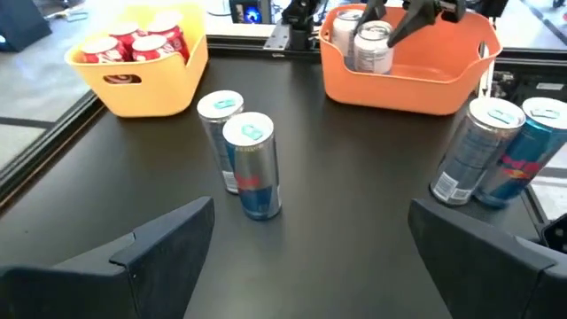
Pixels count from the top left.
> Suppose the robot spins its wrist half a turn around the camera's viewing axis. Would the silver-and-blue can located at 249,128 then appear right or left of the blue can located at 538,142?
Right
> Tallying items from right to left across the image, does the silver can located at 373,51 get tallied before the silver-and-blue can located at 249,128?
Yes
> To focus on the silver can located at 373,51 instead of the silver-and-blue can located at 249,128, should a photographer set the lens nearer or farther?
Farther
> If this were one lens of a stereo pair, which would show the smaller disparity between left and right images: the silver-and-blue can located at 249,128 or the silver can located at 373,51?
The silver can
